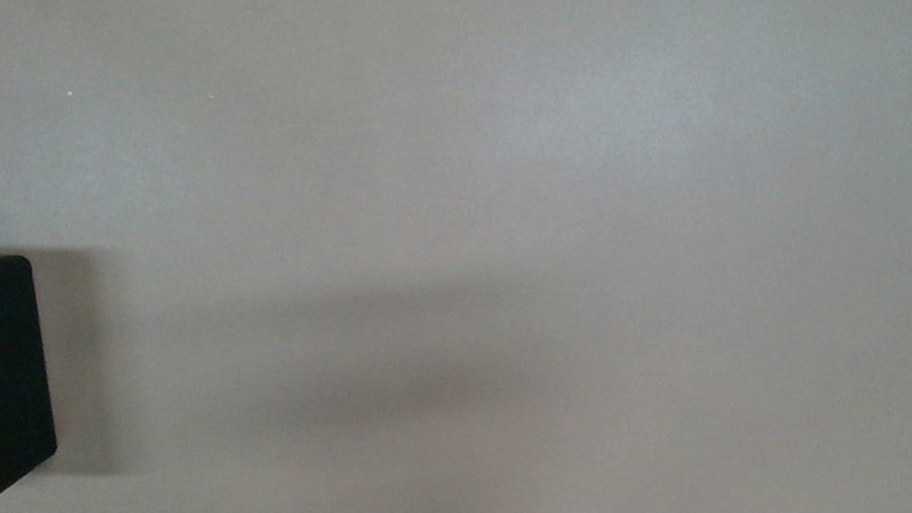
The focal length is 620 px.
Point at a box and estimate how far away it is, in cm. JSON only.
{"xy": [19, 369], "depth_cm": 61.9}
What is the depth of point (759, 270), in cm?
63.0
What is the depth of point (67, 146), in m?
0.614
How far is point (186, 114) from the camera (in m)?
0.606
